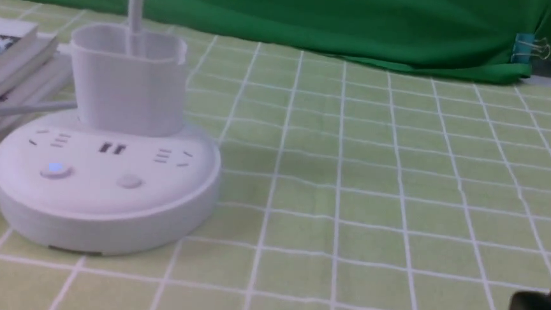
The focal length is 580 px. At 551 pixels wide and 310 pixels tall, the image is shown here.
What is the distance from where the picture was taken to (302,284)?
1.101 feet

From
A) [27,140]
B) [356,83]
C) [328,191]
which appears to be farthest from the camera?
[356,83]

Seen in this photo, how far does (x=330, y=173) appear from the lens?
43.8cm

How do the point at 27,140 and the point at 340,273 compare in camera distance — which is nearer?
the point at 340,273

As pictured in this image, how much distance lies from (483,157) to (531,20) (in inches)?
8.21

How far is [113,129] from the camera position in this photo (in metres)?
0.40

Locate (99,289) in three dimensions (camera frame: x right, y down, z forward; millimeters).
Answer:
(-93, 72, 318)

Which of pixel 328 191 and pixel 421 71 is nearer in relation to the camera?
pixel 328 191

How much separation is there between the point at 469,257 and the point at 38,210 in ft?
0.86

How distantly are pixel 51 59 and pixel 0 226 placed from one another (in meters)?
0.22

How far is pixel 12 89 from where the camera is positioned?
18.71 inches

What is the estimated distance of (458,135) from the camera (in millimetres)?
517

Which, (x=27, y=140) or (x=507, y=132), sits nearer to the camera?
(x=27, y=140)

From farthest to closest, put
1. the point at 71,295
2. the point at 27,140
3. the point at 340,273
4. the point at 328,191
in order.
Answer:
the point at 328,191
the point at 27,140
the point at 340,273
the point at 71,295

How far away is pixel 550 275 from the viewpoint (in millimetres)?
361

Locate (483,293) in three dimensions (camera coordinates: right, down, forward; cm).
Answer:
(12.8, 8.5, 34.2)

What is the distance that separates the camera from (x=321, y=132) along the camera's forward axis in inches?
19.39

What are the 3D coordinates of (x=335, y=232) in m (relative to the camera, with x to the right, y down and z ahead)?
(0.039, 0.051, 0.379)

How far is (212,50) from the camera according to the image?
0.61 m

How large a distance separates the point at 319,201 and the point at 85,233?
0.15 meters

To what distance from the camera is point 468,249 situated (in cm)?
37.7

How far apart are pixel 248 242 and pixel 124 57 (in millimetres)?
135

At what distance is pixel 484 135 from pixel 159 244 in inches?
12.68
